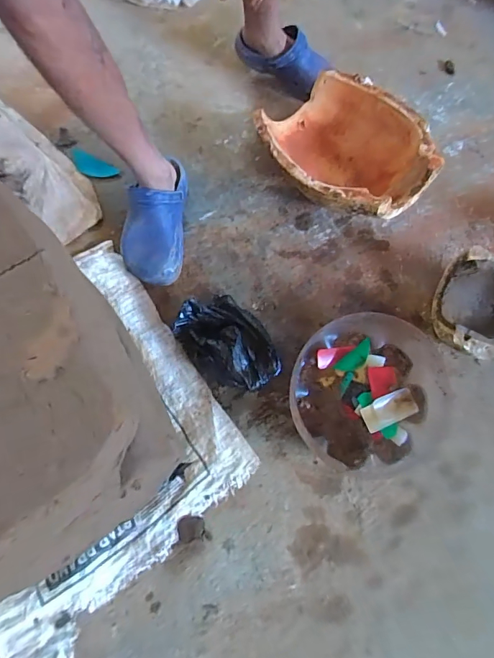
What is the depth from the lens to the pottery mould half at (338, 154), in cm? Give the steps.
Edges: (313, 86), (409, 207)
Physical span across the view ≈ 31.7 cm
Span in pixels = √((409 − 313)² + (207 − 86)²) = 154 px
Focal length ≈ 400 px
Depth = focal length × physical span / span in pixels = 400 × 31.7 / 154 = 82.3 cm
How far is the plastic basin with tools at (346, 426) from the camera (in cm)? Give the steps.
Edges: (372, 311), (373, 476)
Physical span across the view ≈ 27.3 cm
Span in pixels = √((373 − 372)² + (476 − 311)²) = 165 px
Depth = focal length × physical span / span in pixels = 400 × 27.3 / 165 = 66.2 cm
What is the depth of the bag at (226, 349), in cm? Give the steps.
Edges: (191, 298), (262, 388)
Physical span across the view ≈ 20.2 cm
Span in pixels = √((262 − 191)² + (388 − 298)²) = 115 px
Depth = focal length × physical span / span in pixels = 400 × 20.2 / 115 = 70.3 cm
